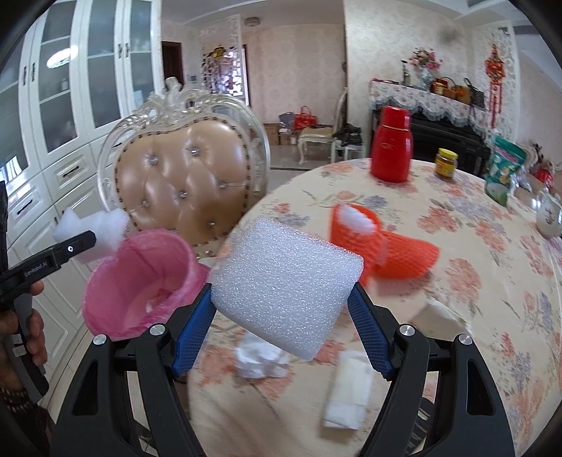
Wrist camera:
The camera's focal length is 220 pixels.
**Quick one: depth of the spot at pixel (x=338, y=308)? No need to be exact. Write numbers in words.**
One hundred millimetres.

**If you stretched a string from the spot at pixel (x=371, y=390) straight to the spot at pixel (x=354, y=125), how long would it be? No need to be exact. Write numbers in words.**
Two thousand seven hundred seventy-six millimetres.

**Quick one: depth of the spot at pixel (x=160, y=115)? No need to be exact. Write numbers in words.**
Five hundred four millimetres.

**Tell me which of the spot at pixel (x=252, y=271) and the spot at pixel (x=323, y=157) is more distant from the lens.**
The spot at pixel (x=323, y=157).

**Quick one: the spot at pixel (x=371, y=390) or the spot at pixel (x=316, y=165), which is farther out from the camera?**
The spot at pixel (x=316, y=165).

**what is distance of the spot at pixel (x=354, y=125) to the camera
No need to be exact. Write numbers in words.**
Two thousand three hundred sixty-five millimetres.

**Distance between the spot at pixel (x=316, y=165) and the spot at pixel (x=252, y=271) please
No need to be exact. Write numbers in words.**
Three thousand one hundred seven millimetres.

